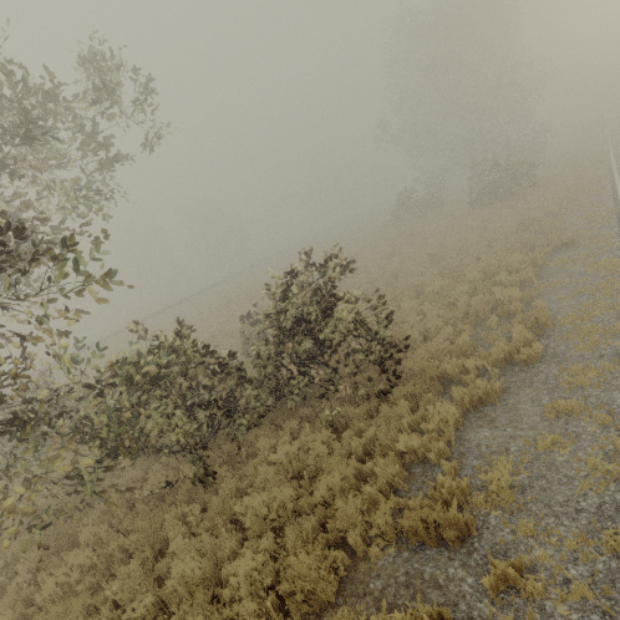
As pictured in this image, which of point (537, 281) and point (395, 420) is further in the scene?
point (537, 281)

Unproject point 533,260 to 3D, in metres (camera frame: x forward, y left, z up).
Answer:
(14.09, -7.48, 1.66)

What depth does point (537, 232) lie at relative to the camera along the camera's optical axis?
1806 cm

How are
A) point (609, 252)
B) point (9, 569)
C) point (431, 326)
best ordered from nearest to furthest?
point (9, 569), point (431, 326), point (609, 252)

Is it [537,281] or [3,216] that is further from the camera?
[537,281]

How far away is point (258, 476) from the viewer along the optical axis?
7.81m

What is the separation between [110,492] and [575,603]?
9032 millimetres

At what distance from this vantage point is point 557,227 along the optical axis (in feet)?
58.7

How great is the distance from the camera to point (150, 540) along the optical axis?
283 inches

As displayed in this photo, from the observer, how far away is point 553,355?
864 cm

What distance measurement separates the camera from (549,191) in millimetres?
25375

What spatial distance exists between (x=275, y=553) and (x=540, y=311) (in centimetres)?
758

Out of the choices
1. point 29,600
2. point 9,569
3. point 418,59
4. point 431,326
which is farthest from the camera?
point 418,59

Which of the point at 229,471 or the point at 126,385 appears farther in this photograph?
the point at 229,471

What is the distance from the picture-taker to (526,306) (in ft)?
37.3

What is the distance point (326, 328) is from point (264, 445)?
9.52ft

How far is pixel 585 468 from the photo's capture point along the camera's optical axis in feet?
18.7

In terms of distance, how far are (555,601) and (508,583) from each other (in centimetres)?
45

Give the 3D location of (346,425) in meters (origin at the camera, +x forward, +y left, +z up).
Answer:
(9.19, -0.80, -2.63)

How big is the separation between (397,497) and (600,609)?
2468 millimetres
